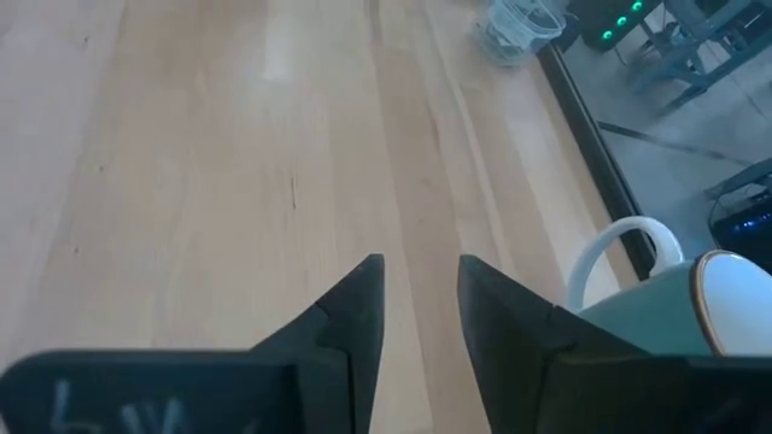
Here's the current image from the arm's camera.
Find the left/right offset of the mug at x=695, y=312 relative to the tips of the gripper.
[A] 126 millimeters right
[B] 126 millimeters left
A
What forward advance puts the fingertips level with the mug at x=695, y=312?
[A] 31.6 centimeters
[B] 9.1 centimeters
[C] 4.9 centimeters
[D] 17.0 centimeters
C
